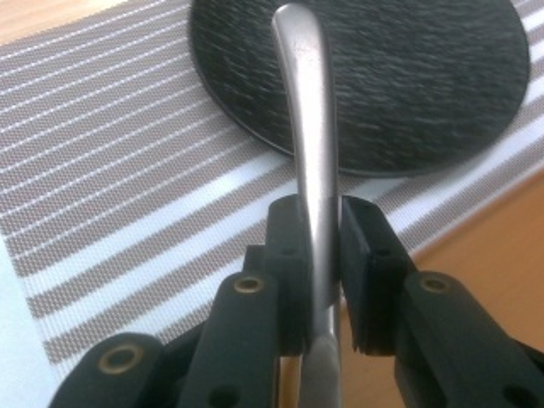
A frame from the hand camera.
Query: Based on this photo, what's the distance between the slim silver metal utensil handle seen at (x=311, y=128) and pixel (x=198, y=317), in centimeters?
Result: 11.9 centimeters.
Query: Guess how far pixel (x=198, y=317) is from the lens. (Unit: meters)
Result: 0.177 meters.
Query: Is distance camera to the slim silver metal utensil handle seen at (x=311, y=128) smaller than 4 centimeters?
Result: No.
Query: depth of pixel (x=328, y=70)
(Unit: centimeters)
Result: 10.1 centimeters.
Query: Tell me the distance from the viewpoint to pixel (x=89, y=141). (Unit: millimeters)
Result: 212 millimeters.
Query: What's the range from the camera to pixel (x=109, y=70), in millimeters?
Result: 232 millimeters.
